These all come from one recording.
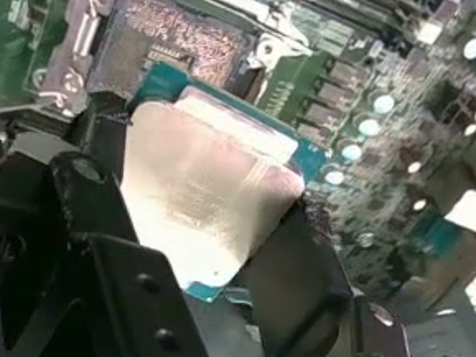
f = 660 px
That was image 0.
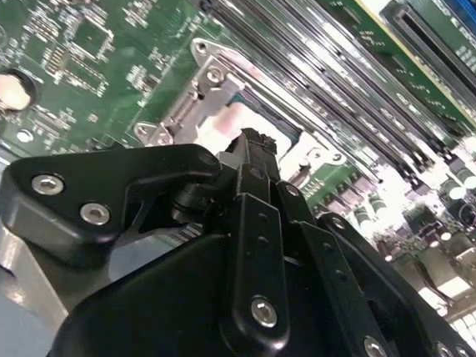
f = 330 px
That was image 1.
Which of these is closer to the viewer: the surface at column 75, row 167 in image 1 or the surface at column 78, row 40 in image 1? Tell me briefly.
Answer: Should be the surface at column 75, row 167 in image 1.
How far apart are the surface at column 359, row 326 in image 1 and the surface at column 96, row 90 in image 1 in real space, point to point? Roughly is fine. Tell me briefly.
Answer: 0.16 m or so.
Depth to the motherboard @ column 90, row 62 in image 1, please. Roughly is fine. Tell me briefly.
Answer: Around 0.16 m.
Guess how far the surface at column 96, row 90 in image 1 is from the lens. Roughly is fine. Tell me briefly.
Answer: Maybe 0.17 m.
